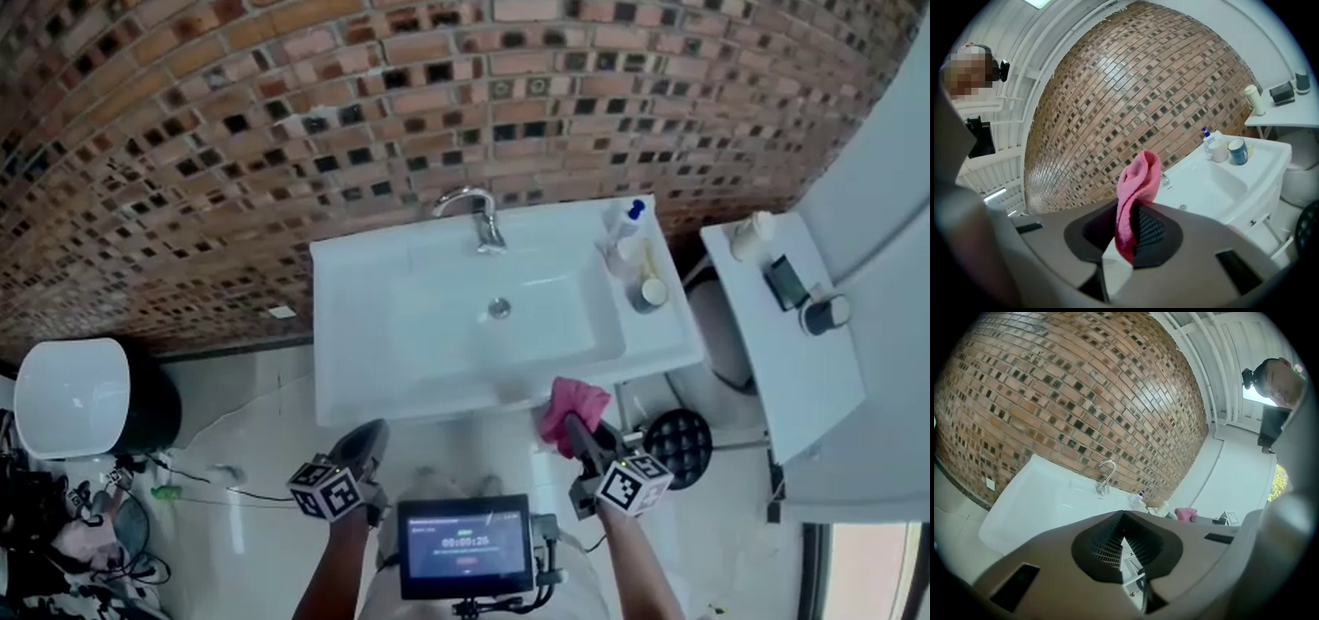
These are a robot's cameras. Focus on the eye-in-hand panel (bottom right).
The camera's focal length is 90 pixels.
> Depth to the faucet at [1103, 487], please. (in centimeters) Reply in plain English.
Relative to the camera, the faucet at [1103, 487] sits at a depth of 65.1 centimeters.
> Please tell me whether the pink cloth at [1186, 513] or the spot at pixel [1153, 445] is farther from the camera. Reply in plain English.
Ranking the pink cloth at [1186, 513] and the spot at pixel [1153, 445] by depth, the farther comes out as the spot at pixel [1153, 445].
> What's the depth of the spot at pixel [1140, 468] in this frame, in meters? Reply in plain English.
From the viewpoint of this photo, the spot at pixel [1140, 468] is 0.858 meters away.
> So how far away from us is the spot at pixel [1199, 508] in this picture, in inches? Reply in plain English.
Seen from the camera, the spot at pixel [1199, 508] lies at a depth of 43.5 inches.
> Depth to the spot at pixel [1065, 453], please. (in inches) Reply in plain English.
The camera is separated from the spot at pixel [1065, 453] by 20.1 inches.
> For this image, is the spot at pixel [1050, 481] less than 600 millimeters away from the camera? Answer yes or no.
yes
